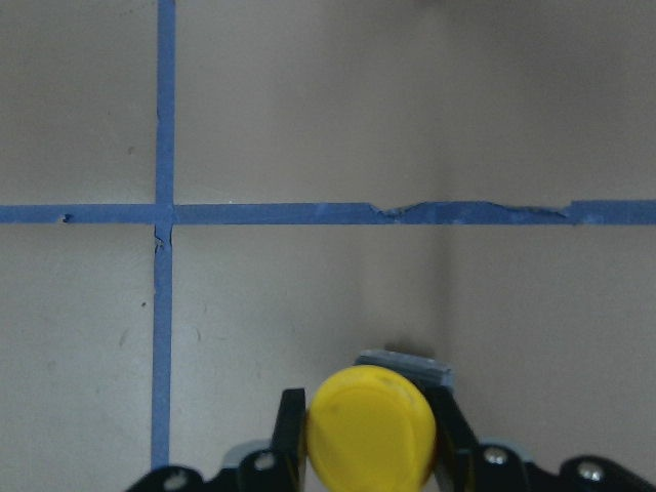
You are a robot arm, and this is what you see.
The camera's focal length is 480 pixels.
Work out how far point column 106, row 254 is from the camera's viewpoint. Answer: about 25 centimetres
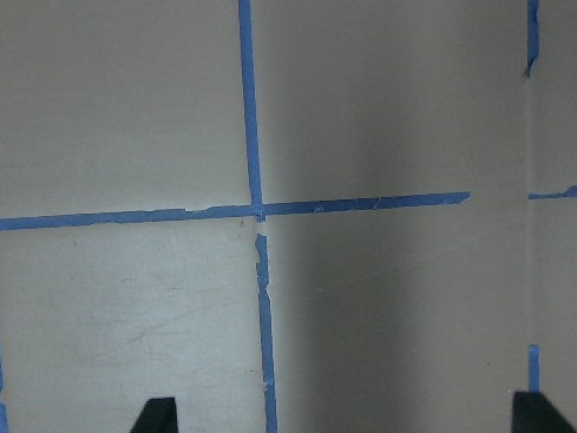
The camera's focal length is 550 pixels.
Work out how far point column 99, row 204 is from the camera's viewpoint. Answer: about 48 centimetres
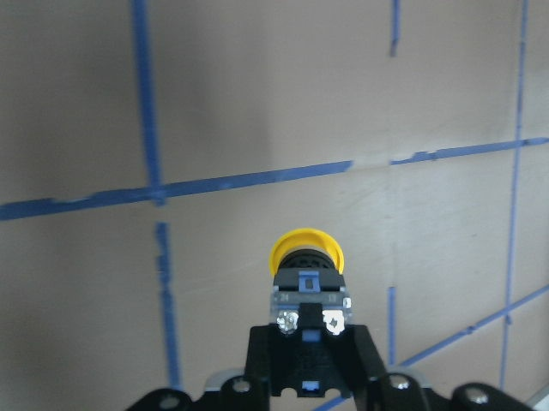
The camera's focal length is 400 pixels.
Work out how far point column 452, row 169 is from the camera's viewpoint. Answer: about 47 centimetres
